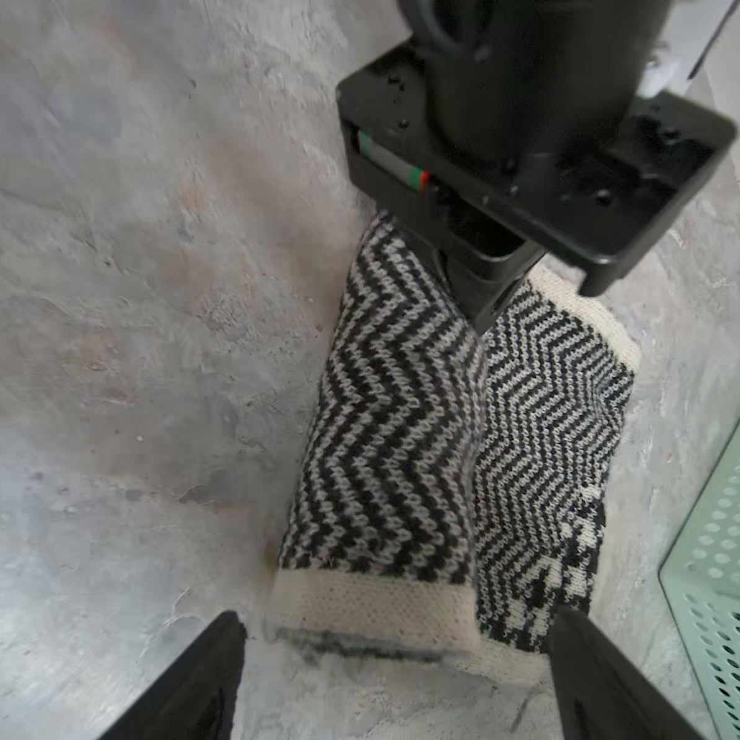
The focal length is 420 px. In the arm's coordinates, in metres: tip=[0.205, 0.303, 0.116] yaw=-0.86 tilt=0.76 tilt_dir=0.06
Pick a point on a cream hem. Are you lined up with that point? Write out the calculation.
Cream hem: pixel (374, 599)
Where the gripper would land if lowered straight down: (351, 572)
Gap right in the picture ≈ 0.006 m
Gap up in the picture ≈ -0.007 m
Picture right, in the arm's axes = (cos(yaw), sin(yaw)) = (cos(-0.86), sin(-0.86)) = (0.652, -0.758)
Picture up, in the arm's axes = (-sin(yaw), cos(yaw)) = (0.758, 0.652)
Move = gap right × picture right + gap up × picture up = 0.006 × (0.652, -0.758) + (-0.007) × (0.758, 0.652) = (-0.001, -0.009) m
Goal = tip + move = (0.205, 0.303) + (-0.001, -0.009) = (0.204, 0.294) m
Distance to move = √((-0.001)² + (-0.009)²) = 0.009 m
Lined up (within 0.02 m)? 0.009 < 0.02, so yes
